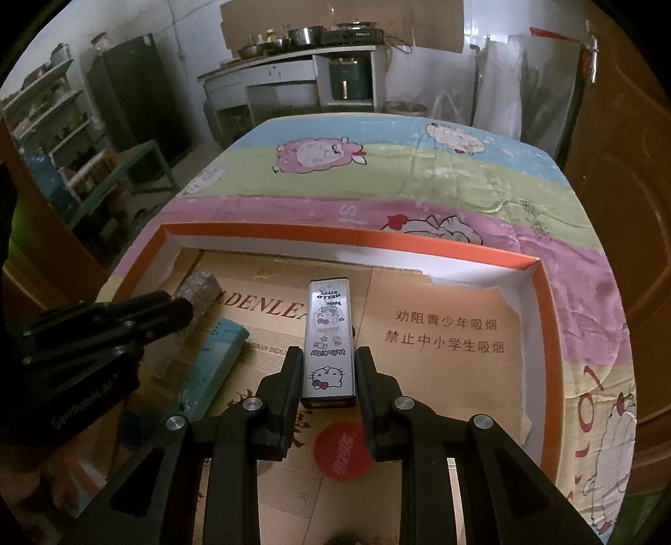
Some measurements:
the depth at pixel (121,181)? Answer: Around 1471 mm
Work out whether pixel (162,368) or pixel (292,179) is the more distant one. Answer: Pixel (292,179)
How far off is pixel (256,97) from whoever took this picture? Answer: Around 1355 mm
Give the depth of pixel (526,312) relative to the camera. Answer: Around 128 mm
